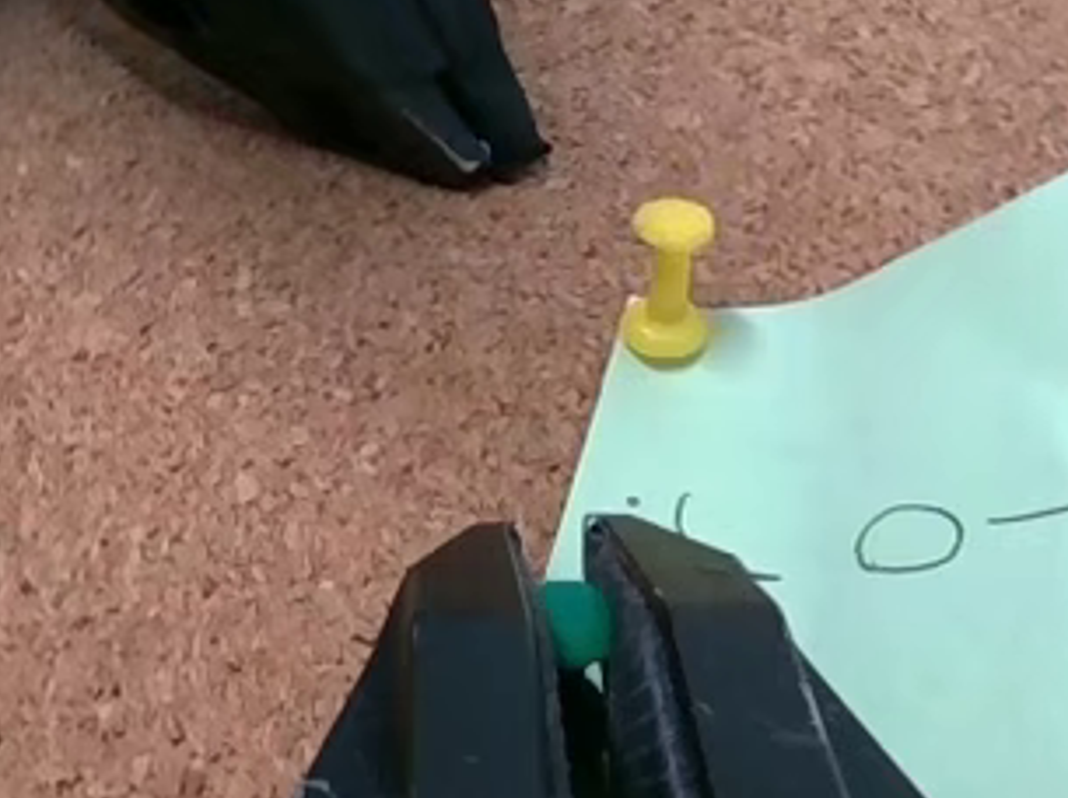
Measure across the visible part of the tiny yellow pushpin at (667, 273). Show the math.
Real span ≈ 1.5 cm
Edges: (661, 363), (672, 202)
Span in the image = √((672 - 661)² + (363 - 202)²) = 161 px
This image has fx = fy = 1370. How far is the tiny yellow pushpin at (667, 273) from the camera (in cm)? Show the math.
Distance = focal length · real span / span in the image = 1370 · 1.5 / 161 = 12.8 cm
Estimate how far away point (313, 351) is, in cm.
13.0
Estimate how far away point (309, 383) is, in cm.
12.8
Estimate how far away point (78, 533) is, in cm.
12.0
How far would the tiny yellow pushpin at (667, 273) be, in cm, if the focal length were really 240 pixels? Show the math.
Distance = focal length · real span / span in the image = 240 · 1.5 / 161 = 2.2 cm
